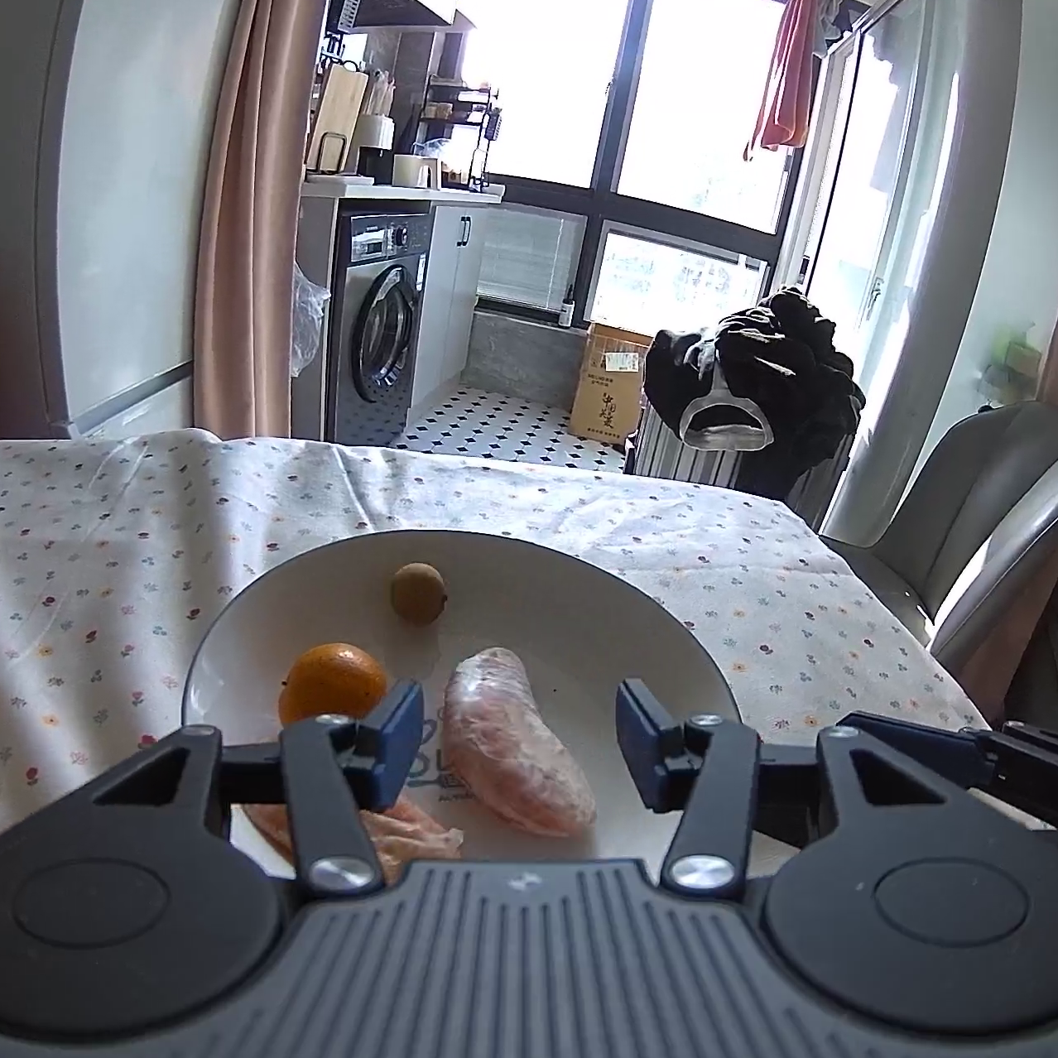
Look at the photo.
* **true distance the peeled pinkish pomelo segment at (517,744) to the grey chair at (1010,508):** 104.4 cm
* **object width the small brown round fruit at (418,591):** 2.6 cm
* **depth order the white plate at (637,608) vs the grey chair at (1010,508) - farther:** the grey chair
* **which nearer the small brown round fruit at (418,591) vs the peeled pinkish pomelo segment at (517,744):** the peeled pinkish pomelo segment
